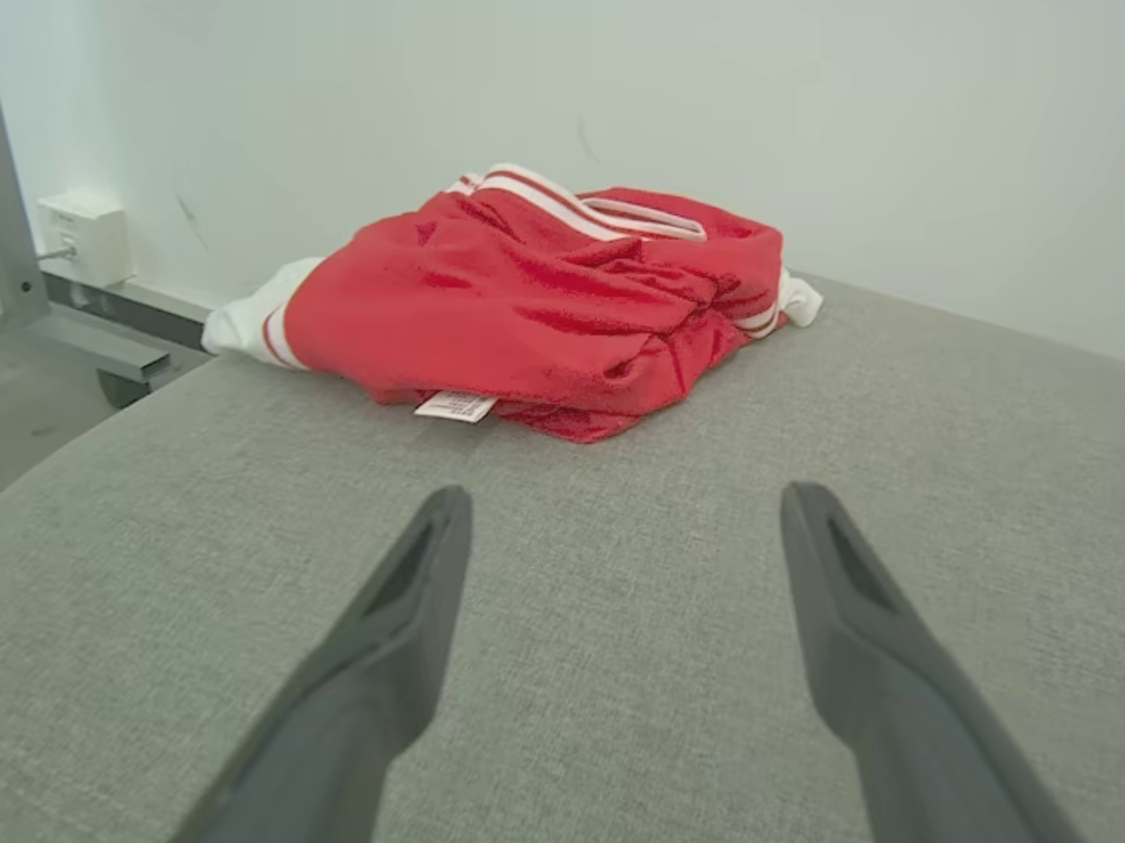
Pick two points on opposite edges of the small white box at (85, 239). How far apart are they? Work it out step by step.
Actual size ≈ 10.4 cm
Edge pixels: (78, 191), (93, 284)
Size in pixels = √((93 - 78)² + (284 - 191)²) = 94 px
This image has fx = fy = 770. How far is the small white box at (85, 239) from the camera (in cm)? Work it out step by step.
Distance = focal length · actual size / size in pixels = 770 · 10.4 / 94 = 85.2 cm
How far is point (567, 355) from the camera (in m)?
0.29
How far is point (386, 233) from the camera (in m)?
0.34
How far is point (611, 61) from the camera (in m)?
0.66
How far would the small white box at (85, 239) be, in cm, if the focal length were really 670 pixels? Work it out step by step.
Distance = focal length · actual size / size in pixels = 670 · 10.4 / 94 = 74.1 cm
